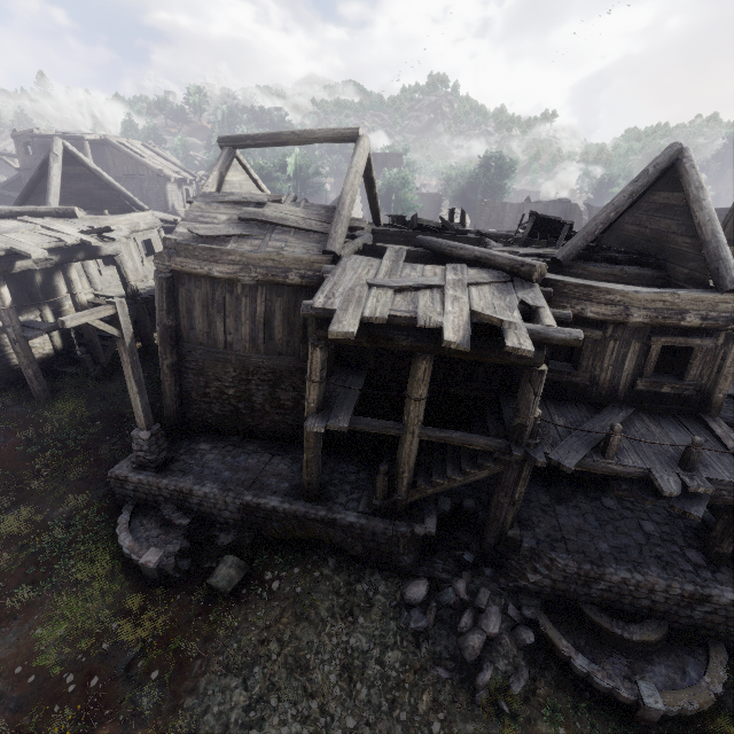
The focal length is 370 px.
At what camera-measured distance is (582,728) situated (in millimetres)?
6980

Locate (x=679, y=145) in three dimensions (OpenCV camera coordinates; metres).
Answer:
(8.81, -6.25, 10.34)

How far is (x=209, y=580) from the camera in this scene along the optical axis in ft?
28.6

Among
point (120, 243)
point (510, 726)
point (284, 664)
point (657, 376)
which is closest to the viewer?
point (510, 726)

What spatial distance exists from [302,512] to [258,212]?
8.04 meters

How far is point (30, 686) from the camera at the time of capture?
24.0 ft

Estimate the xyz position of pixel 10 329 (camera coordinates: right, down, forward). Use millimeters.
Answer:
(-11250, -1177, 11594)

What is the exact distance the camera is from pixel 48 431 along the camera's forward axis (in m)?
12.1

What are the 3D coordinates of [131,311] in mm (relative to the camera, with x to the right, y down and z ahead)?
(-10039, -2369, 15633)

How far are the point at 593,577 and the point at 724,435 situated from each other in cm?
456

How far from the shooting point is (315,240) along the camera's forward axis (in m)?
9.78

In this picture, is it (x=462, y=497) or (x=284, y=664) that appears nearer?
(x=284, y=664)

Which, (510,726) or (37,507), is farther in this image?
(37,507)

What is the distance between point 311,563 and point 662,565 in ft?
26.6

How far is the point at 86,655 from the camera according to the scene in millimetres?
7746

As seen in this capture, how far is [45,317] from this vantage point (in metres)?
14.4

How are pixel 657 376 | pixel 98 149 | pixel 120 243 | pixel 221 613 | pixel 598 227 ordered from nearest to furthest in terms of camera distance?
1. pixel 221 613
2. pixel 657 376
3. pixel 598 227
4. pixel 120 243
5. pixel 98 149

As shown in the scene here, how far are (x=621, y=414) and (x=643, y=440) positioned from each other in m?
1.57

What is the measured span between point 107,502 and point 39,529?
5.28ft

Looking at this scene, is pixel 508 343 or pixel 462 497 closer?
pixel 508 343

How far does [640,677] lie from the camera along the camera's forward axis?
24.1ft

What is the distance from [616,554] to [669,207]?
977cm

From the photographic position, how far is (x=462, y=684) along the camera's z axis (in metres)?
7.51
